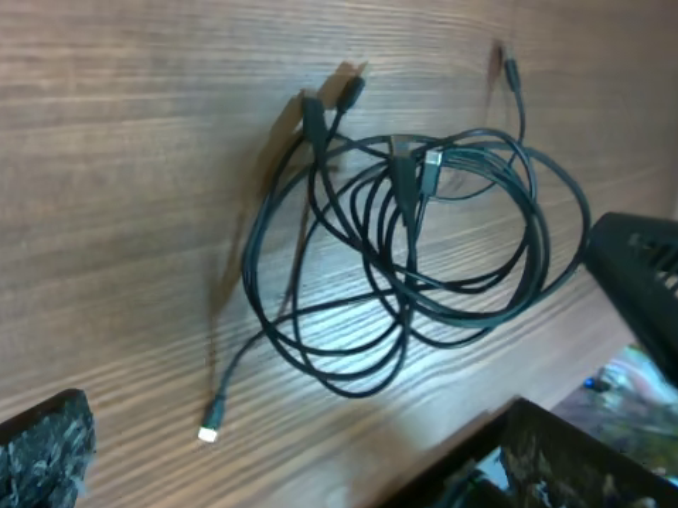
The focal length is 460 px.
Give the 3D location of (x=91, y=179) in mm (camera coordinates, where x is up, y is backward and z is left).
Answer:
(32, -189, 107)

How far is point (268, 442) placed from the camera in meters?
0.294

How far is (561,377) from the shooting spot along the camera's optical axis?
0.593 meters

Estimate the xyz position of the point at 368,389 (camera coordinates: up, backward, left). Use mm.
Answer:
(-102, -348, -21)

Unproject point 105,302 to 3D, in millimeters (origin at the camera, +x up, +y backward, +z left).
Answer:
(-22, -205, 109)

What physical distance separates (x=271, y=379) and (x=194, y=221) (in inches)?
4.53

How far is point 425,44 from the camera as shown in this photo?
0.299 m

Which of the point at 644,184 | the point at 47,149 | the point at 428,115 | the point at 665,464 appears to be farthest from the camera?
the point at 665,464

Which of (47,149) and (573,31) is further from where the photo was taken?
(573,31)

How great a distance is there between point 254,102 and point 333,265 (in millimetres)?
112

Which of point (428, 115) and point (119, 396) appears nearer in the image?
point (119, 396)

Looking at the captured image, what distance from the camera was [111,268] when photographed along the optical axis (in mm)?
203

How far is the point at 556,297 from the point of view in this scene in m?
0.524

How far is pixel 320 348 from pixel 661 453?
2.279 m

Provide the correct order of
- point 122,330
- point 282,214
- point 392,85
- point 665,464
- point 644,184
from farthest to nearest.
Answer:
point 665,464
point 644,184
point 392,85
point 282,214
point 122,330

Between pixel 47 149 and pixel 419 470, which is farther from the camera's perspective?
pixel 419 470

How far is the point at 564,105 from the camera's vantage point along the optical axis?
1.413 feet

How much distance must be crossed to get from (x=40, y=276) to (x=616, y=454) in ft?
0.669

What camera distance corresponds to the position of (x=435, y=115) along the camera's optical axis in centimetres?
32.1

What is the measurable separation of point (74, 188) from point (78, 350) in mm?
74

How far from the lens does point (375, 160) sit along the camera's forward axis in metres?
0.294

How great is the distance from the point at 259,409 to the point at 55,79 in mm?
209

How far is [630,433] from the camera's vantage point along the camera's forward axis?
2080 millimetres
